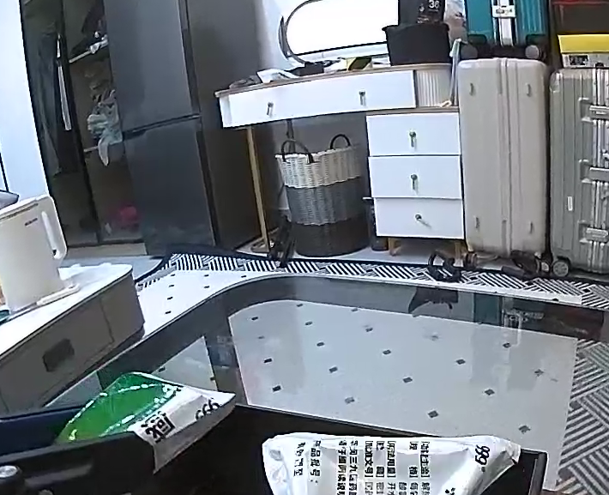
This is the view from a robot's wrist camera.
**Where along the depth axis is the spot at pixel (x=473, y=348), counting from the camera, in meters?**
0.443 m.

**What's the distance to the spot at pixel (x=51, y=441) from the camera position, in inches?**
6.5 in.

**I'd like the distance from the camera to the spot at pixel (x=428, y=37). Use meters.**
1.774 m.

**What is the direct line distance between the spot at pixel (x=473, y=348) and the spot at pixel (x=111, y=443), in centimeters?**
36.7 cm.

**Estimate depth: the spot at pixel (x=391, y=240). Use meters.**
2.070 m.

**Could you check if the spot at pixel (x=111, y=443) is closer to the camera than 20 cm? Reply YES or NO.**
YES.

